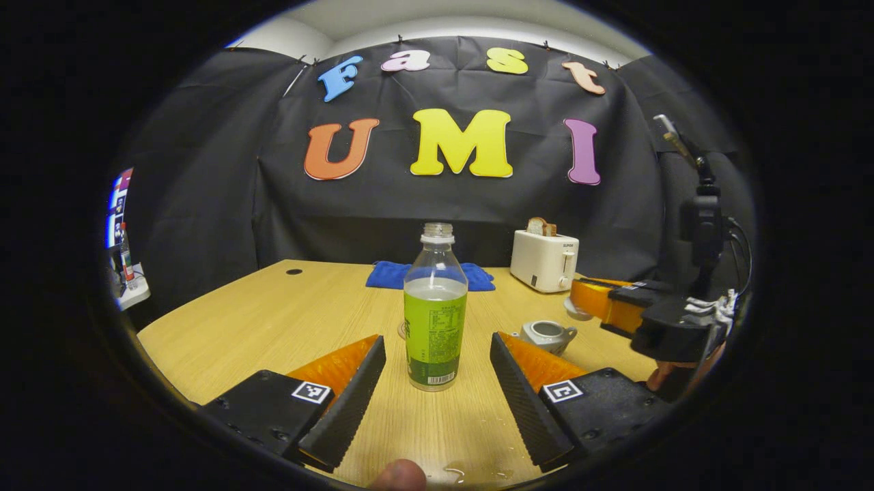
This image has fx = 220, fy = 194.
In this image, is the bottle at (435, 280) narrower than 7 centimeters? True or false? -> True
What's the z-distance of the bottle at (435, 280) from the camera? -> 17.2 centimeters
